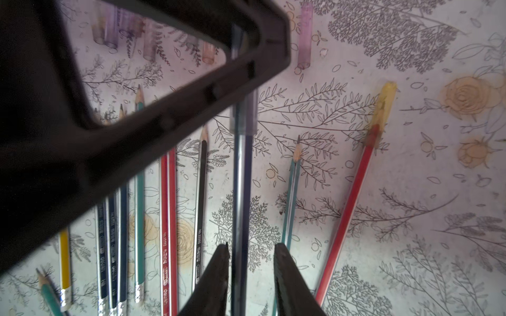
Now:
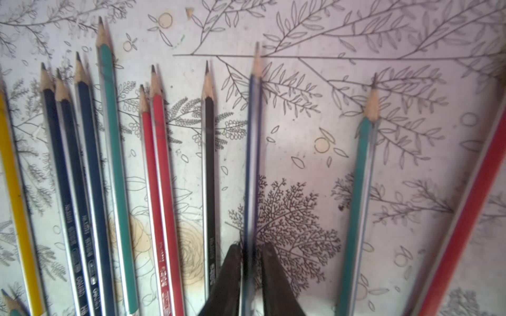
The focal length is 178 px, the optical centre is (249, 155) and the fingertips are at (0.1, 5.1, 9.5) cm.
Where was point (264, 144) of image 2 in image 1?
[237, 171]
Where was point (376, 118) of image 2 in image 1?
[300, 159]
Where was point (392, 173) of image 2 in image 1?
[309, 193]
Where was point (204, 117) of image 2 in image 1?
[201, 152]
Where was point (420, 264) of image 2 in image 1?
[326, 249]
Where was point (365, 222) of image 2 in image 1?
[294, 222]
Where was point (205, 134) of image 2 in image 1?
[200, 162]
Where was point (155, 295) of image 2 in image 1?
[156, 272]
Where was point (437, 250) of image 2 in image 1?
[335, 240]
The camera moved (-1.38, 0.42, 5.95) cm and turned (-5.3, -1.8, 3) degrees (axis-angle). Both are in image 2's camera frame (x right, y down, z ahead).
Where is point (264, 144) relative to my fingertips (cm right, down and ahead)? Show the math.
Same point in image 1: (237, 171)
Lens distortion: small
With the camera's turn undone = (237, 171) rotated by (5.3, 1.8, -3) degrees = (243, 155)
Shift in x = 243 - 264 = -21 px
Pixels from centre = 243 - 249 = -6 px
Depth = (focal length · move right - pixels from centre · move ahead) / shift = (178 · (-1.38) - (-6) · 5.95) / (-21) = (-245.64 - (-35.7)) / (-21) = -209.94 / (-21) = 10.0 cm
Right of the camera = (x - centre x) · depth / focal length = (264 - 249) · 10.0 / 178 = 0.8 cm
Down from the camera = (y - centre y) · depth / focal length = (144 - 155) · 10.0 / 178 = -0.6 cm
From the fingertips = (right, down, depth) - fingertips = (0.8, -0.6, 10.0) - (0.1, 5.1, 9.5) = (0.7, -5.7, 0.5) cm
Between the fingers? no
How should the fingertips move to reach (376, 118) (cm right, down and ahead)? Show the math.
Same point in image 1: (300, 159)
Lens distortion: small
With the camera's turn undone = (300, 159) rotated by (5.3, 1.8, -3) degrees = (306, 140)
Shift in x = 306 - 376 = -70 px
Pixels from centre = 306 - 249 = 57 px
Depth = (focal length · move right - pixels from centre · move ahead) / shift = (178 · (-1.38) - 57 · 5.95) / (-70) = (-245.64 - 339.15) / (-70) = -584.79 / (-70) = 8.4 cm
Right of the camera = (x - centre x) · depth / focal length = (376 - 249) · 8.4 / 178 = 6.0 cm
Down from the camera = (y - centre y) · depth / focal length = (118 - 155) · 8.4 / 178 = -1.7 cm
From the fingertips = (right, down, depth) - fingertips = (6.0, -1.7, 8.4) - (0.1, 5.1, 9.5) = (5.9, -6.8, -1.1) cm
Between the fingers? no
